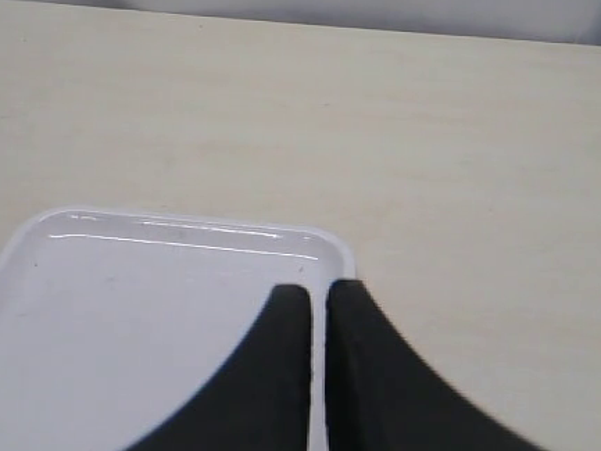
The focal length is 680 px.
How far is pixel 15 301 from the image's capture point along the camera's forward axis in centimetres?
38.1

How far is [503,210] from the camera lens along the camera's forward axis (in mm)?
458

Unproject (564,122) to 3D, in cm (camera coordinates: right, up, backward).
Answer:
(21.1, 8.3, -54.8)

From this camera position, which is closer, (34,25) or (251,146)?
(251,146)

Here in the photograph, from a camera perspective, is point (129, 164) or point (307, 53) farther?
point (307, 53)

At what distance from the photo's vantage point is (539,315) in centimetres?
39.0

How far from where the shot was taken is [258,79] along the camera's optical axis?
0.573 metres

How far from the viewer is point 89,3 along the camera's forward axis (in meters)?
0.677

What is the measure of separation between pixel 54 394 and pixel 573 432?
0.249m

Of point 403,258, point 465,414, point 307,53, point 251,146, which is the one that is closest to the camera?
point 465,414

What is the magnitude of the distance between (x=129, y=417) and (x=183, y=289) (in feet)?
0.270

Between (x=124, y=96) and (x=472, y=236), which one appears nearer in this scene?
(x=472, y=236)

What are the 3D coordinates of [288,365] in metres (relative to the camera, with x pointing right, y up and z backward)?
(-0.002, -0.017, -0.087)

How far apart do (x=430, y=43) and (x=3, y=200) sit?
0.409 m

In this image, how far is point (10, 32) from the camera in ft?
2.027

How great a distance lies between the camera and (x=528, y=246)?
1.420 feet

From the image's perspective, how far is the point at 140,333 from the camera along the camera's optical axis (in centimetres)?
37.0

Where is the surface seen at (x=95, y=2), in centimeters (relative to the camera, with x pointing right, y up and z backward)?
(-20.7, 22.5, -67.5)

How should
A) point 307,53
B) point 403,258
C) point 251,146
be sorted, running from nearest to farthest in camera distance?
point 403,258
point 251,146
point 307,53

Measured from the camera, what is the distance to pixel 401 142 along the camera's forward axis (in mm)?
512

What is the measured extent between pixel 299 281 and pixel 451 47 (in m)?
0.344

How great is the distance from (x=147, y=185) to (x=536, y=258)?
0.829 ft

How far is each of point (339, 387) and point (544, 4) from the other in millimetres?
628
